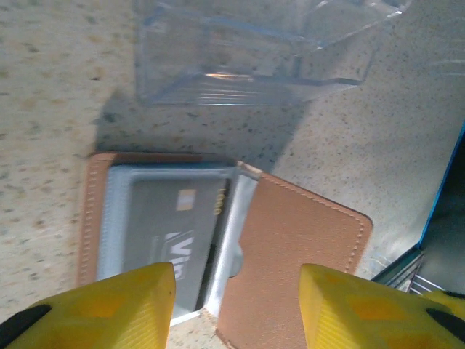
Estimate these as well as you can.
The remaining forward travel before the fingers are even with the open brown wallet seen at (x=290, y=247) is 5 cm.
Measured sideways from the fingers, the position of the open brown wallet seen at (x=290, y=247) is 3 cm right.
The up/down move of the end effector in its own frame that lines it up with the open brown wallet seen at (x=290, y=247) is 3 cm down.
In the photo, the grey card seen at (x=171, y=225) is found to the left of the gripper.
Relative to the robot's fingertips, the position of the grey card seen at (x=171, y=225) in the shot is higher.
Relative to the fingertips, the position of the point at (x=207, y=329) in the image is lower.
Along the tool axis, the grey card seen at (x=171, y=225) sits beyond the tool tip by 6 cm.
